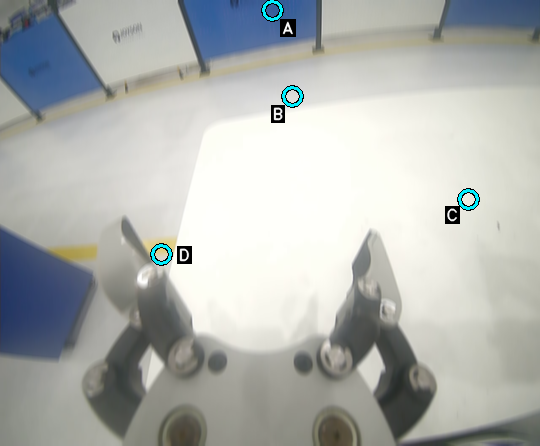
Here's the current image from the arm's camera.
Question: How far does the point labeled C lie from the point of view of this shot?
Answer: around 29.1 centimeters

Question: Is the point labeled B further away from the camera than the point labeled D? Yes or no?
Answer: yes

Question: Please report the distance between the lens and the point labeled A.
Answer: around 220.1 centimeters

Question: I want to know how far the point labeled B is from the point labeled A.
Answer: around 124.8 centimeters

